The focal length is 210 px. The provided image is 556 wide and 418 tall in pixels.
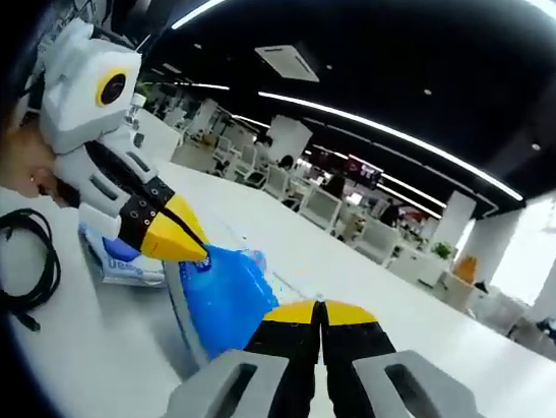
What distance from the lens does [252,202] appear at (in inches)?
33.21

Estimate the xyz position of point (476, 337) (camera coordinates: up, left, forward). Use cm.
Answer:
(-43.2, -60.7, 36.9)

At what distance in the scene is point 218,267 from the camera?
0.160 m

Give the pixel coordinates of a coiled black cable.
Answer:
(27, 252)

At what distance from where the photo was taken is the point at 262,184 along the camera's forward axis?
355.7 centimetres

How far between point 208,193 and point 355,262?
0.539 m

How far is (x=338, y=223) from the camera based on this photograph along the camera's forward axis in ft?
8.643

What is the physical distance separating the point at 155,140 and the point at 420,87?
3165 millimetres

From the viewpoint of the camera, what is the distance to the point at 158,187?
0.524 feet

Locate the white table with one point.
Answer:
[94,364]

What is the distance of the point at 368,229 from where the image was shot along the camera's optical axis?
2.343m

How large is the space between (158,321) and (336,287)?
370mm

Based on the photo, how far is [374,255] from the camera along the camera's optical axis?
7.634ft

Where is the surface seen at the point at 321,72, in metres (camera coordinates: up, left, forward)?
(2.227, -0.628, 2.952)

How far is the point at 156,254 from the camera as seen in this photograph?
0.130 metres

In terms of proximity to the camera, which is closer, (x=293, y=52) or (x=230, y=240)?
(x=230, y=240)

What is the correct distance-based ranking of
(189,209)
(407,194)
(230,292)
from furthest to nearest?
(407,194)
(189,209)
(230,292)

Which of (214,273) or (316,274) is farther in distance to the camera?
(316,274)

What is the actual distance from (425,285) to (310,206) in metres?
1.902
